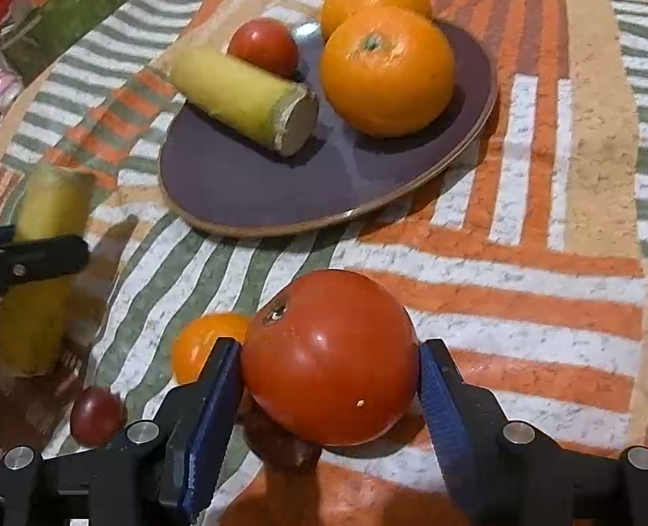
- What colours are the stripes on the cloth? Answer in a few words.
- Orange, white and grey-green
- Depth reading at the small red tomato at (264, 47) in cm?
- 23.6 cm.
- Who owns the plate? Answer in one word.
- Unknown
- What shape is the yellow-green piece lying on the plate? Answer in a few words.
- A short cylinder
